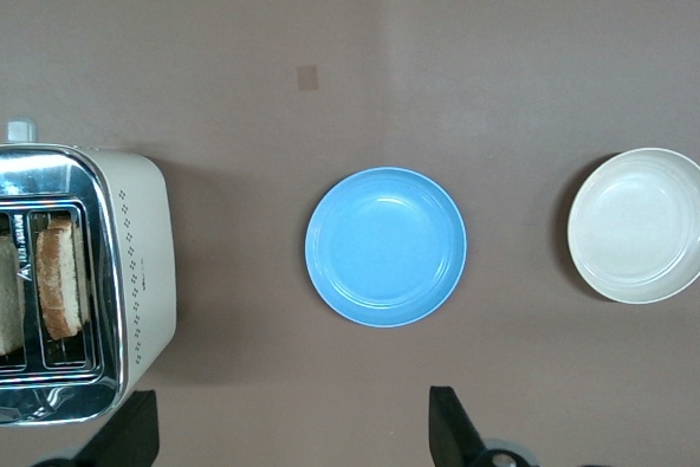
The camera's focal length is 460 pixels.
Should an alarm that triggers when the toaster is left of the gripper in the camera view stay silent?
no

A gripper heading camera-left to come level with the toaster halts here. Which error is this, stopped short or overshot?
stopped short

